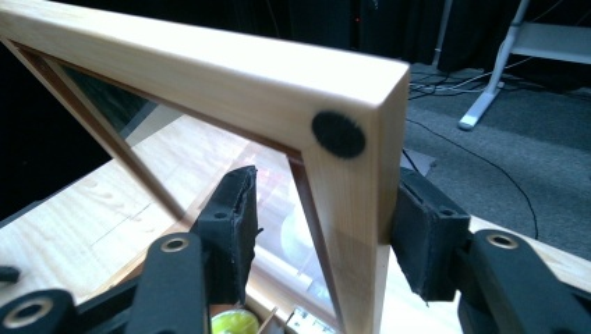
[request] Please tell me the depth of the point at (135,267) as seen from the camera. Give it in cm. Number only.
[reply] 29.0
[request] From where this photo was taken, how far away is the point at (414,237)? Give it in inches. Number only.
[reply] 3.0
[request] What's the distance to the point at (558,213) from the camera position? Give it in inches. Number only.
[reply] 43.5
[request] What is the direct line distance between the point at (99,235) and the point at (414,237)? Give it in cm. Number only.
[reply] 45.8
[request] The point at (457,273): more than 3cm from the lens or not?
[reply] yes
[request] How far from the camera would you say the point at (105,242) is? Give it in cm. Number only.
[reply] 40.5
